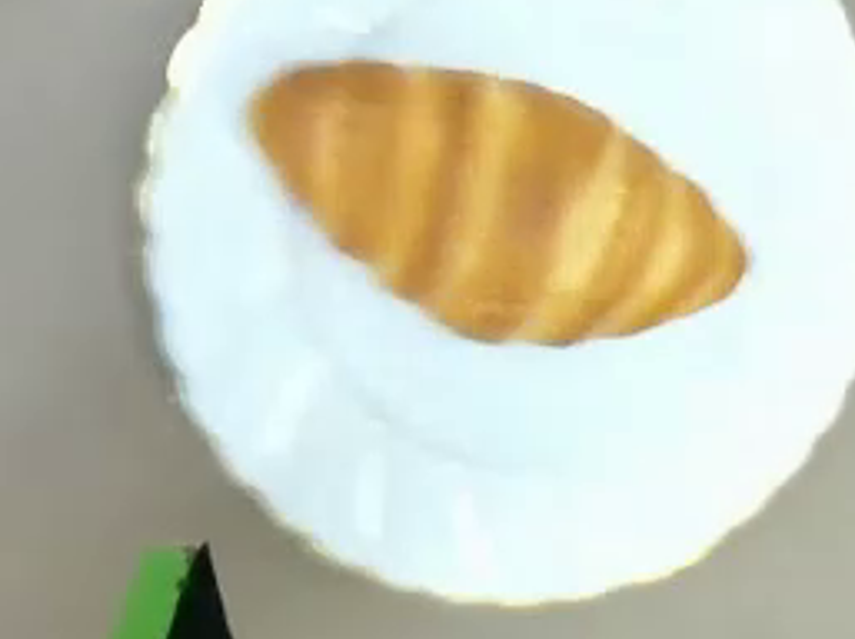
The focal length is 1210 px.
The golden-brown ridged croissant is roughly 2.6 in across.
The camera is separated from the golden-brown ridged croissant by 12.0 in.
The overall length of the golden-brown ridged croissant works out to 5.0 in.
The segment joining the round white plate @ [740, 387] and the golden-brown ridged croissant @ [497, 204] has a length of 4.3 in.
